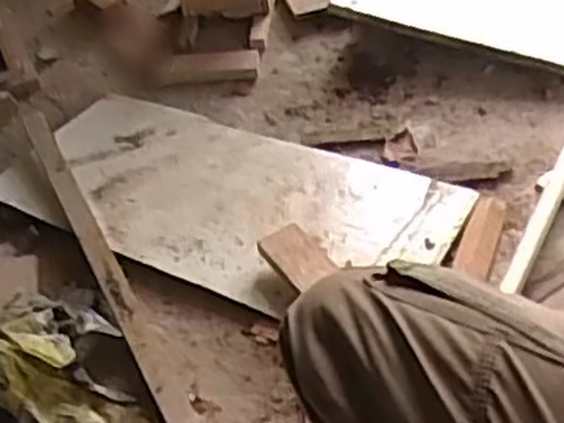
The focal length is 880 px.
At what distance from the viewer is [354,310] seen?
0.558m

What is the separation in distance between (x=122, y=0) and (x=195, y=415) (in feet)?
2.557

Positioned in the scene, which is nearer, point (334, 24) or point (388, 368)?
point (388, 368)

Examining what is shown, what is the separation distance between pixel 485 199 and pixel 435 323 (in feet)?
1.716

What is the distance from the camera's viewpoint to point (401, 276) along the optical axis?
0.563 metres

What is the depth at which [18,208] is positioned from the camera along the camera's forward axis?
42.56 inches

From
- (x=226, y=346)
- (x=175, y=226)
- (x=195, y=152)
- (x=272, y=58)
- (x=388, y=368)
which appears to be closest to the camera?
(x=388, y=368)

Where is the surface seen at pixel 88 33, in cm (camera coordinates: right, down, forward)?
(-30.5, -28.0, 138.9)

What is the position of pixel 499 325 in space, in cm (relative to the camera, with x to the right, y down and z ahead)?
(12.8, 6.7, 51.2)

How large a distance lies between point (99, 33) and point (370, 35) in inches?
16.98

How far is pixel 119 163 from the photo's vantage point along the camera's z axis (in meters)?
1.137

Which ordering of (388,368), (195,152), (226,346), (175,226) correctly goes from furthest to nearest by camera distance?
1. (195,152)
2. (175,226)
3. (226,346)
4. (388,368)

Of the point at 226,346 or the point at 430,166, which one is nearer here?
the point at 226,346

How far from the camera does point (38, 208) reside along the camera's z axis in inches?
42.52

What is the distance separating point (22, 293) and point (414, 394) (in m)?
0.578

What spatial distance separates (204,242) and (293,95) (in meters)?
0.313

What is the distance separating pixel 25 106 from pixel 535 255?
73.8 cm

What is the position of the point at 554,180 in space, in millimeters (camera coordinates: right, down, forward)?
(321, -36, 1032)

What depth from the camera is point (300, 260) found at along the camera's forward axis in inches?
36.67

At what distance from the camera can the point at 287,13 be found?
1.357 meters

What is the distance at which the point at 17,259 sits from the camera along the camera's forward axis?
39.55 inches

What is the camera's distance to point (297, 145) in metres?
1.134

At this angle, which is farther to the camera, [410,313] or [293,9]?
[293,9]
